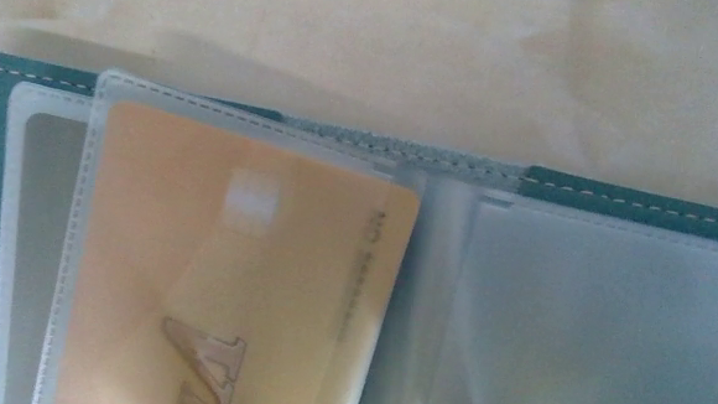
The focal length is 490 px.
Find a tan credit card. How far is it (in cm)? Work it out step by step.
Pixel: (242, 262)
Edge pixels: (76, 292), (361, 382)
Size in the image = √((361 − 76)² + (382 − 292)²) = 299 px
Physical size ≈ 5.5 cm
Distance = focal length × physical size ÷ size in the image = 490 × 5.5 ÷ 299 = 9.0 cm
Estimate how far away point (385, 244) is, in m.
0.081
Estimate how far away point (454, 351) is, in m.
0.090
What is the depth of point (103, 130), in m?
0.085
